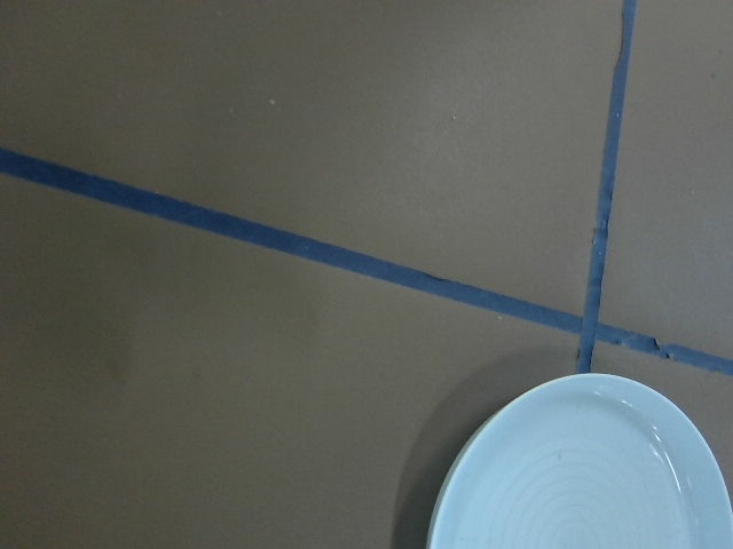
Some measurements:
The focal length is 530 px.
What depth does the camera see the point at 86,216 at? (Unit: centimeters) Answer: about 22.4 centimeters
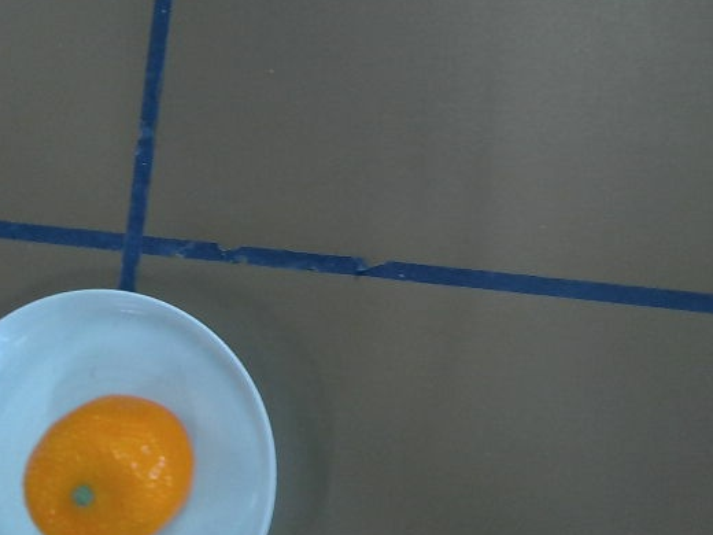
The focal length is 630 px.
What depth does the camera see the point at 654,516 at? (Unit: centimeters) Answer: about 32.3 centimeters
